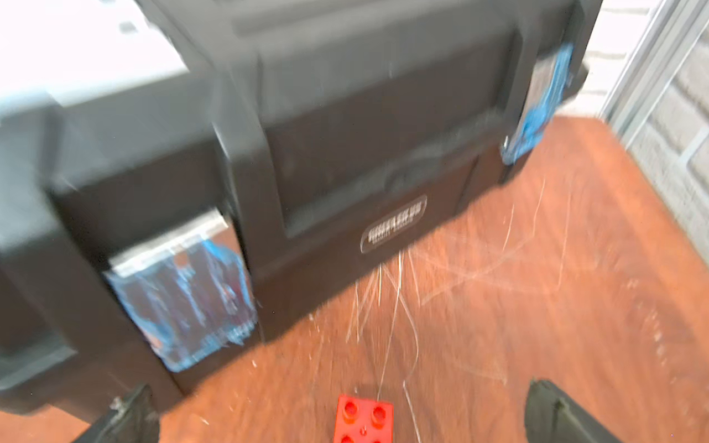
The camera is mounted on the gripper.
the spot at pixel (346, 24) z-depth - 0.178 metres
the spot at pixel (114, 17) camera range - 0.165 metres
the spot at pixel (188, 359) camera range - 0.178 metres
